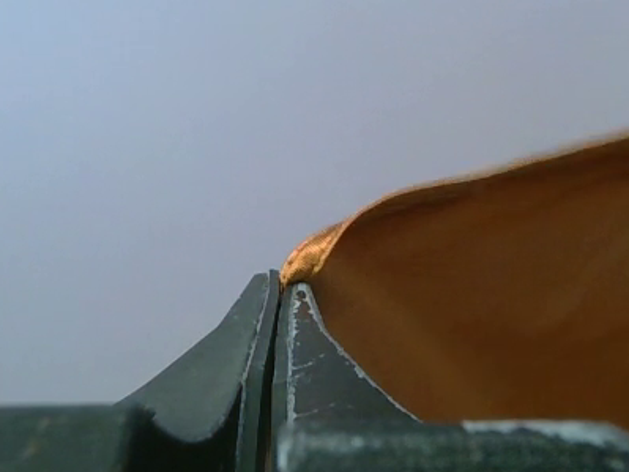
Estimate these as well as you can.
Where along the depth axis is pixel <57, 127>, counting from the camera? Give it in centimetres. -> about 39.6 centimetres
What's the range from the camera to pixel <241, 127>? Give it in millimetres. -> about 392 millimetres
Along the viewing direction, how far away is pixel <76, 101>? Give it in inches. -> about 15.3 inches
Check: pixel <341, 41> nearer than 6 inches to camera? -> no
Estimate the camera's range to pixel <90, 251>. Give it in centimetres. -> about 43.0 centimetres
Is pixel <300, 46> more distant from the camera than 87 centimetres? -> no
